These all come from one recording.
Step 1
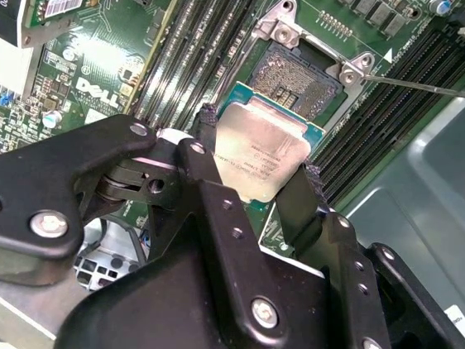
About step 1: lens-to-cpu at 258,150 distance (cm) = 14.4
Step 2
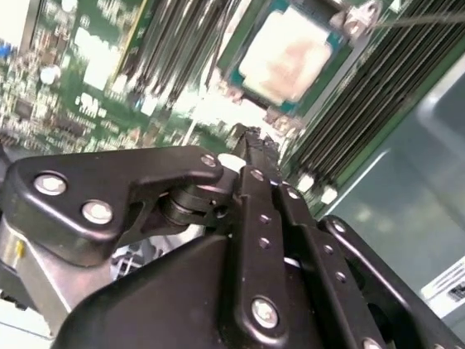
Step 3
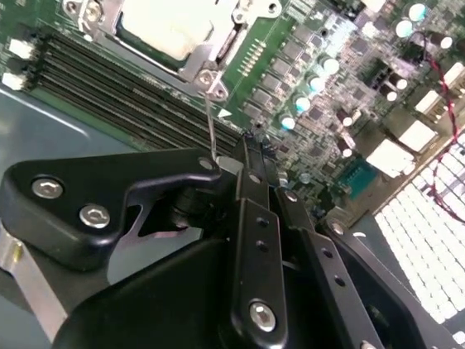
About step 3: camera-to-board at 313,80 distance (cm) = 18.9
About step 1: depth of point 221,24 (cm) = 17.7
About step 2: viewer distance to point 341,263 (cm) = 9.1
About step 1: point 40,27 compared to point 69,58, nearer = point 40,27
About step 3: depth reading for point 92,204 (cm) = 7.3
